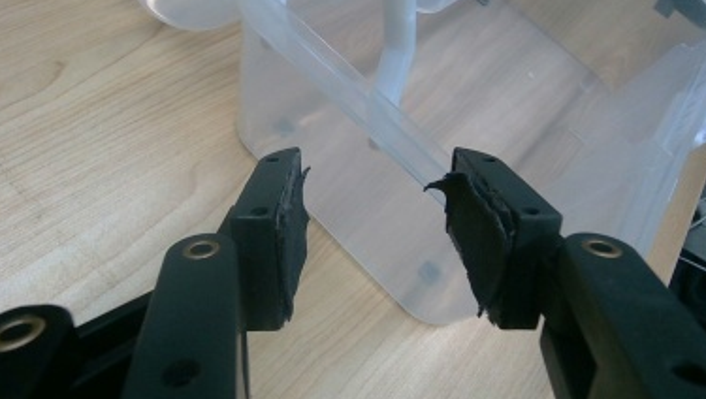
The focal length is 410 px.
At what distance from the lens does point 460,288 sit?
23.1cm

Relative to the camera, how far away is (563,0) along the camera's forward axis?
1.375 ft

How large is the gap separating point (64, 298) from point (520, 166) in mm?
277

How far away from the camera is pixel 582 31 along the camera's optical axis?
1.317ft

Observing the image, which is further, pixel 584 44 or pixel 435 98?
pixel 584 44

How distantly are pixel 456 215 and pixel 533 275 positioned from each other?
30 mm

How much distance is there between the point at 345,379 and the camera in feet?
0.631

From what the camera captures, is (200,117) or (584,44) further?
(584,44)

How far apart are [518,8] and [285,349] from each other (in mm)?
373

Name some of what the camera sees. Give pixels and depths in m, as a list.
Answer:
- box (326, 76): 0.142 m

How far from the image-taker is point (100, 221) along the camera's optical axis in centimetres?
19.1

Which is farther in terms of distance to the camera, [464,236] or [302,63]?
[302,63]

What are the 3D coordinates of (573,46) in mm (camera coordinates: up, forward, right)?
(146, 383, 209)

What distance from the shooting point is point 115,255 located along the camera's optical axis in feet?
0.611

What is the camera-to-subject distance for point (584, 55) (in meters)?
0.382

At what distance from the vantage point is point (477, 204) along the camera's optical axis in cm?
9.3

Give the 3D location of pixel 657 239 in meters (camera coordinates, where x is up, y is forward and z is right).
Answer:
(-0.029, 0.299, 0.222)

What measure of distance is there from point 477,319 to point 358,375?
0.075m
